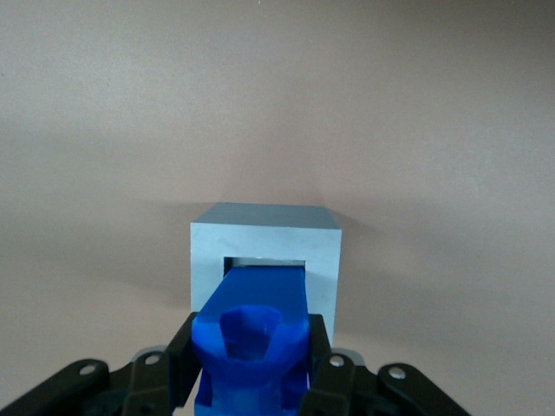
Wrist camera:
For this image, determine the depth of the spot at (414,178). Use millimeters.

274 millimeters

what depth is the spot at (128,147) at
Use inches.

10.7 inches

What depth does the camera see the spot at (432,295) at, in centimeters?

28.9 centimeters

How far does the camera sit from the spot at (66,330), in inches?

11.7 inches

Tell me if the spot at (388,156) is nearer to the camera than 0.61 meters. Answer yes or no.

yes

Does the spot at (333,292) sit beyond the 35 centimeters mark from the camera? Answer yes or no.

no

